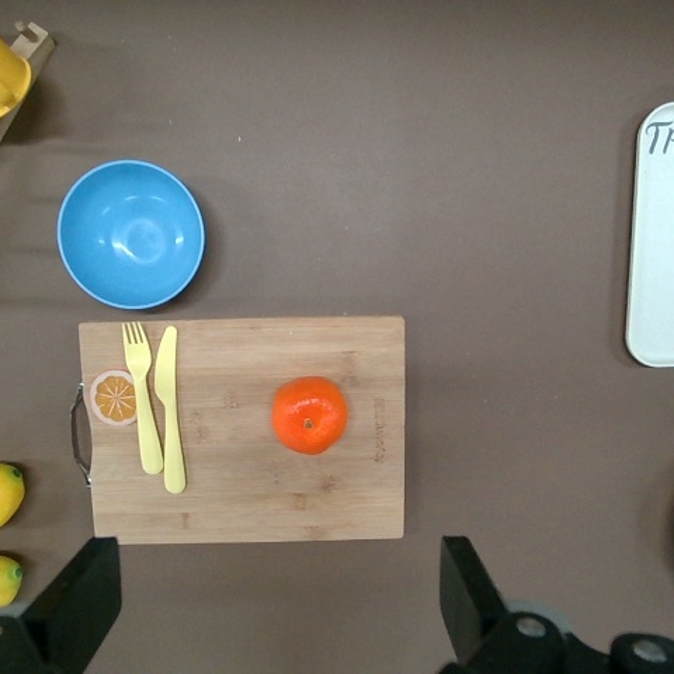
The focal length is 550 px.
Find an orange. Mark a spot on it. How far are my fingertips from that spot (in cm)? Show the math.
Where the fingertips would meet: at (282, 548), depth: about 16.4 cm
Orange: at (309, 413), depth: about 49.9 cm
Forward = object depth - fingertip depth = 49.9 - 16.4 = 33.5 cm
Right of the fingertips: about 0.4 cm
Down from the fingertips: about 0.2 cm
Distance = sqrt(forward^2 + right^2 + down^2) = sqrt(33.5^2 + 0.4^2 + 0.2^2) = 33.5 cm
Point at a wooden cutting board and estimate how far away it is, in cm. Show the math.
Pixel: (253, 490)
Opposite edges: (92, 433), (404, 427)
Span in the image = sqrt((404 - 92)^2 + (433 - 427)^2) = 312 px
Real span: about 32.2 cm
Distance from the camera = focal length * real span / span in the image = 550 * 32.2 / 312 = 56.8 cm
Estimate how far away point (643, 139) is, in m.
0.543
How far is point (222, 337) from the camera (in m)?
0.550
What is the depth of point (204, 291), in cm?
55.7
